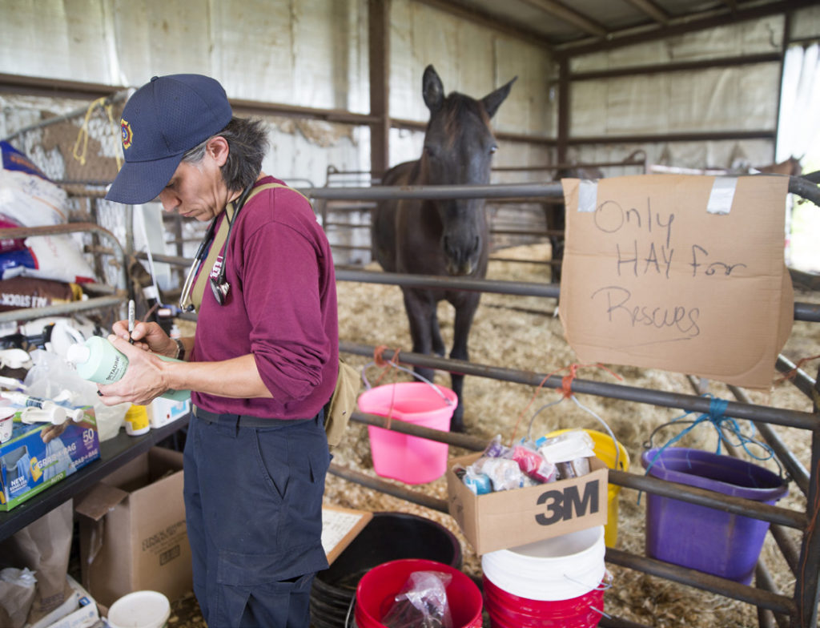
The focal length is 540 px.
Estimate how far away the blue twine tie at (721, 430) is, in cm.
152.4
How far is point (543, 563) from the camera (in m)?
1.353
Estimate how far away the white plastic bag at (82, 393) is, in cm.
169.0
